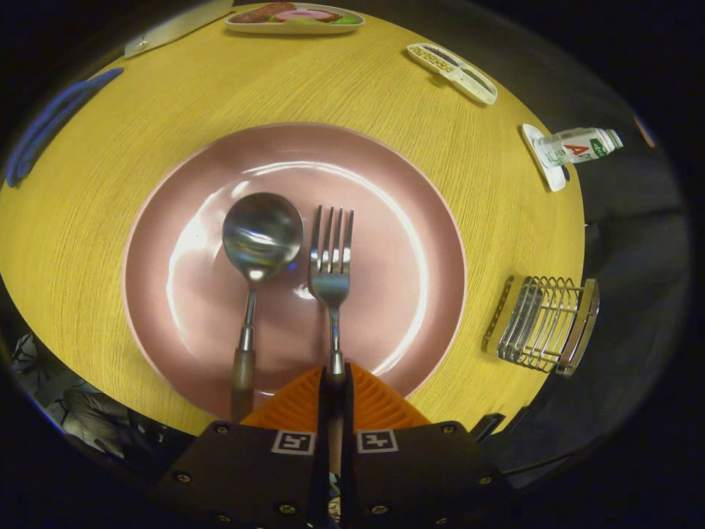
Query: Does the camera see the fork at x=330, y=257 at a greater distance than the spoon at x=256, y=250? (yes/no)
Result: Yes.
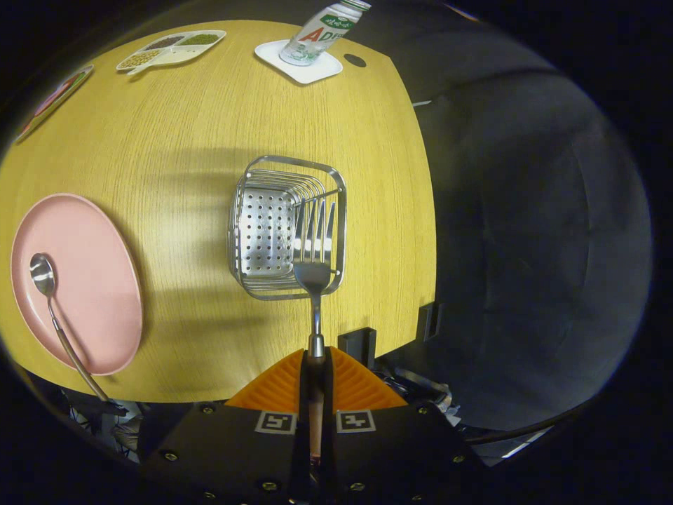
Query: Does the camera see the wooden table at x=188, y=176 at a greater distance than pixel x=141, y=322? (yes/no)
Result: Yes.
